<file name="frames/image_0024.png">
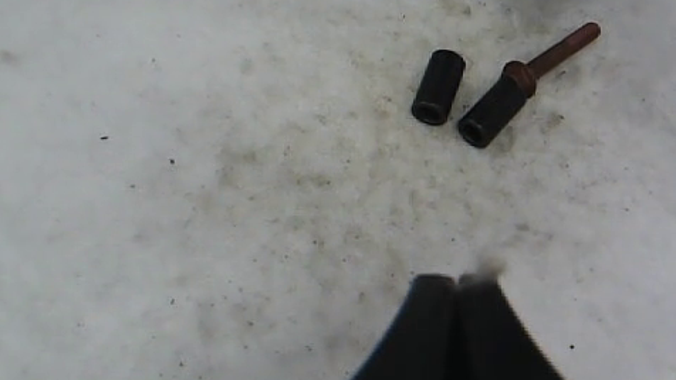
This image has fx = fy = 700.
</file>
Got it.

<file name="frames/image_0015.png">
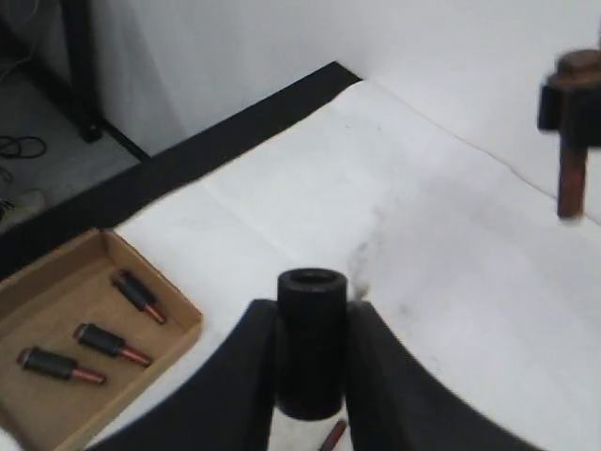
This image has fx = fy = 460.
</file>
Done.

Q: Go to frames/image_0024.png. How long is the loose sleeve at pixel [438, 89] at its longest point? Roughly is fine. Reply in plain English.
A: Somewhere around 37 mm.
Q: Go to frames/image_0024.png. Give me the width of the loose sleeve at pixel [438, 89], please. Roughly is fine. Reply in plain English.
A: Best guess: 18 mm.
